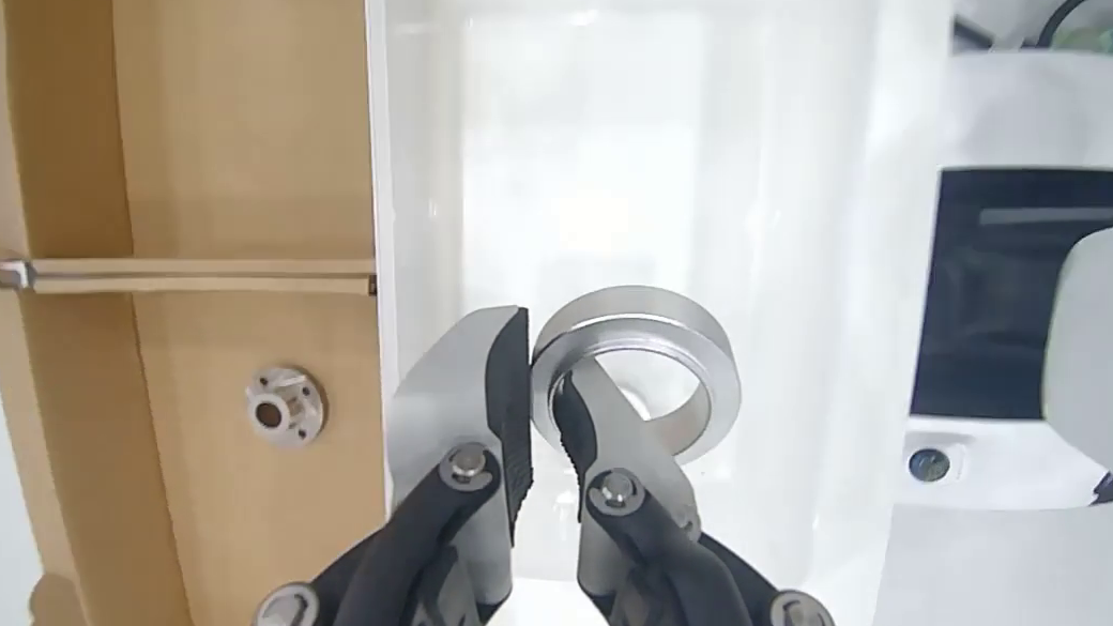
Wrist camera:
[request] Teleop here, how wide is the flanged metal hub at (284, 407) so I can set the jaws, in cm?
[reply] 4.8
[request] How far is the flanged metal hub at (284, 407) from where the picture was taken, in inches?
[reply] 12.6
